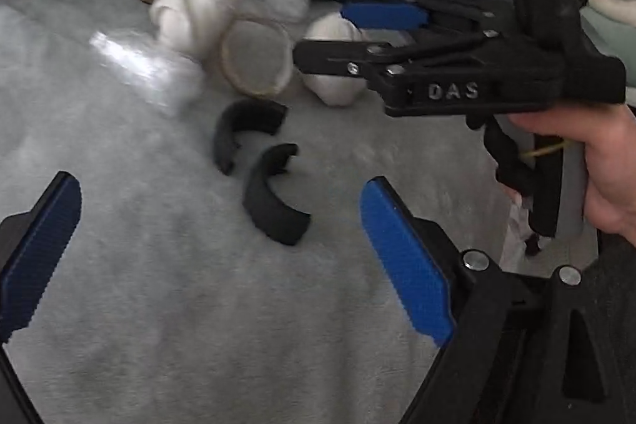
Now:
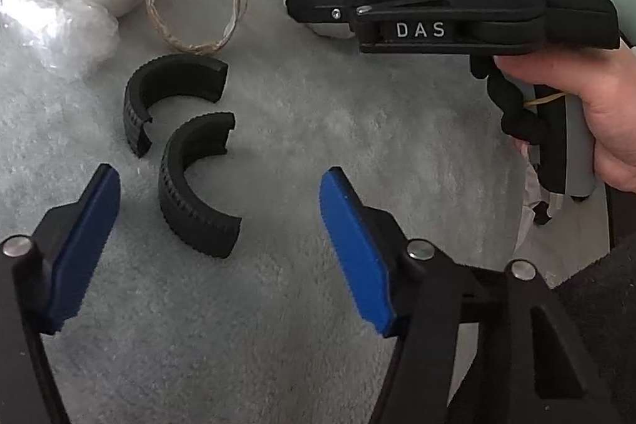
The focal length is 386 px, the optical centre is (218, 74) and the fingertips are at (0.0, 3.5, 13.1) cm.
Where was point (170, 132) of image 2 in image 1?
[251, 157]
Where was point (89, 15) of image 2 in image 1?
[187, 66]
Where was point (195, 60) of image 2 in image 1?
[266, 104]
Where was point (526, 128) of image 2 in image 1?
[520, 179]
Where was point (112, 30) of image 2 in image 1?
[200, 77]
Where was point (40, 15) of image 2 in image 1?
[148, 62]
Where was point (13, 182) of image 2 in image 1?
[134, 192]
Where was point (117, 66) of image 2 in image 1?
[200, 105]
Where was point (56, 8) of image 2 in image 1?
[160, 57]
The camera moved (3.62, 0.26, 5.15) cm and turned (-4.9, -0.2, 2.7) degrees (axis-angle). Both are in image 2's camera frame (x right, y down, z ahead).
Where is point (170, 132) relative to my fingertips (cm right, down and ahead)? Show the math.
Same point in image 1: (251, 157)
Lens distortion: small
Corrected for the turn = (251, 157) rotated by (4.9, 0.2, -2.7) degrees = (255, 121)
Shift in x = 255 − 170 = 85 px
Pixels from centre = 255 − 218 = 37 px
Depth = (focal length × move right − pixels from centre × move ahead) ÷ shift = (386 × 3.62 − 37 × 5.15) ÷ 85 = (1397.32 − 190.55) ÷ 85 = 1206.77 ÷ 85 = 14.2 cm
Right of the camera = (x − centre x) × depth ÷ focal length = (170 − 218) × 14.2 ÷ 386 = -1.8 cm
Down from the camera = (y − centre y) × depth ÷ focal length = (132 − 74) × 14.2 ÷ 386 = 2.1 cm
From the fingertips = (right, down, depth) − fingertips = (-1.8, 2.1, 14.2) − (0.0, 3.5, 13.1) = (-1.8, -1.4, 1.1) cm
Is that point where the fingertips would close? maybe
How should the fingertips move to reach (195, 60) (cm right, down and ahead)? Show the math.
Same point in image 1: (266, 104)
Lens distortion: small
Corrected for the turn = (266, 104) rotated by (4.9, 0.2, -2.7) degrees = (268, 69)
Shift in x = 268 − 195 = 73 px
Pixels from centre = 268 − 218 = 50 px
Depth = (focal length × move right − pixels from centre × move ahead) ÷ shift = (386 × 3.62 − 50 × 5.15) ÷ 73 = (1397.32 − 257.5) ÷ 73 = 1139.82 ÷ 73 = 15.6 cm
Right of the camera = (x − centre x) × depth ÷ focal length = (195 − 218) × 15.6 ÷ 386 = -0.9 cm
Down from the camera = (y − centre y) × depth ÷ focal length = (60 − 74) × 15.6 ÷ 386 = -0.6 cm
From the fingertips = (right, down, depth) − fingertips = (-0.9, -0.6, 15.6) − (0.0, 3.5, 13.1) = (-0.9, -4.1, 2.5) cm
Is that point where the fingertips would close? no
